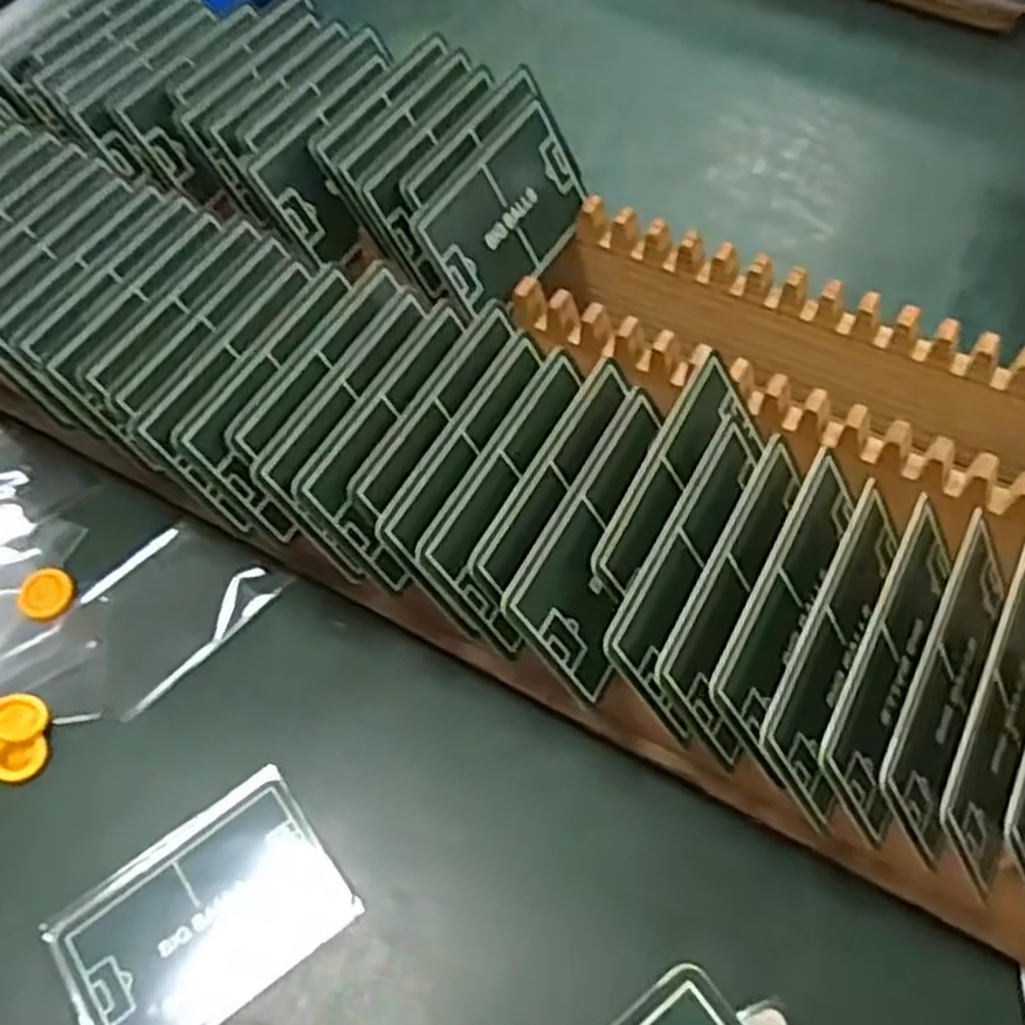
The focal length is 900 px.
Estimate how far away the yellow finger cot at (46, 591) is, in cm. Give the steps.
Endpoints: (17, 594), (75, 594)
Real span ≈ 2.3 cm
Span in the image = 75 - 17 = 58 px
Depth = focal length · real span / span in the image = 900 · 2.3 / 58 = 35.7 cm
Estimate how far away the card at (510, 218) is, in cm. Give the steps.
Endpoints: (440, 278), (569, 150)
Real span ≈ 6.8 cm
Span in the image = √((569 - 440)² + (278 - 150)²) = 182 px
Depth = focal length · real span / span in the image = 900 · 6.8 / 182 = 33.6 cm
